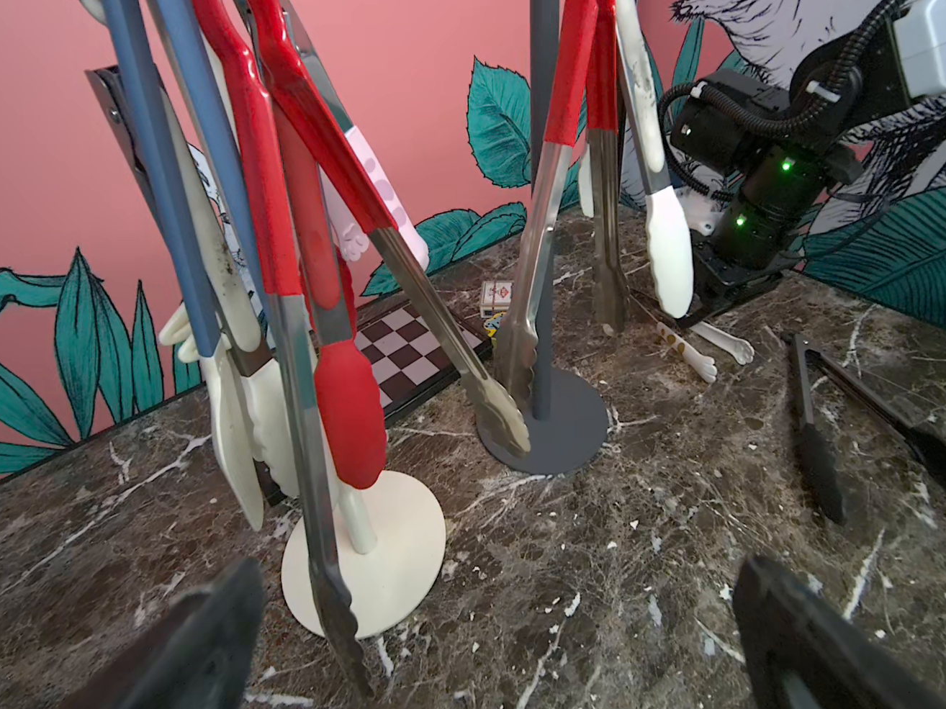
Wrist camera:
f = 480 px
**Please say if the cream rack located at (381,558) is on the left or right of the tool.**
left

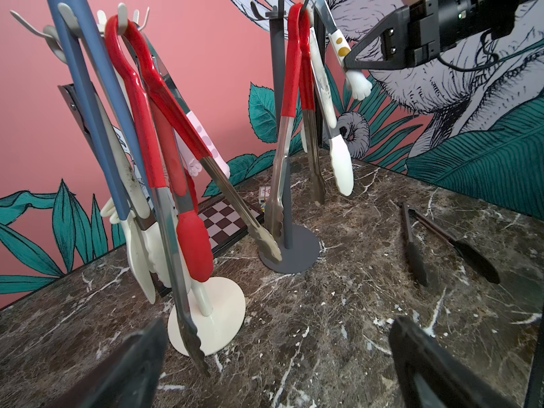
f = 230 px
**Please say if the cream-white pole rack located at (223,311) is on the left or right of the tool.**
left

